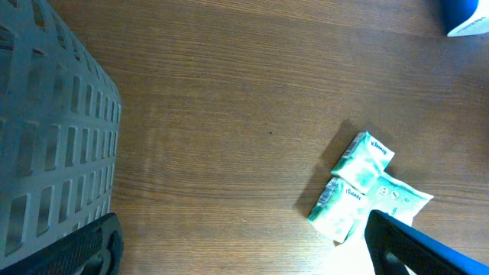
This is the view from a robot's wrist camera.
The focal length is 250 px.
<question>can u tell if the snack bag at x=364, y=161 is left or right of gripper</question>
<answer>right</answer>
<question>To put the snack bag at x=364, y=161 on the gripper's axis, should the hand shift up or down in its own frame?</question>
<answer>down</answer>
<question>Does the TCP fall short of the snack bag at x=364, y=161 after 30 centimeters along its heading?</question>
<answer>no</answer>
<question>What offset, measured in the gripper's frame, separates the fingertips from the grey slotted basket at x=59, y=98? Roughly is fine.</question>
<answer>left: 11 centimeters; up: 3 centimeters; forward: 7 centimeters</answer>
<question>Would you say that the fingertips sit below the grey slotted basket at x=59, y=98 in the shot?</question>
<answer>yes</answer>
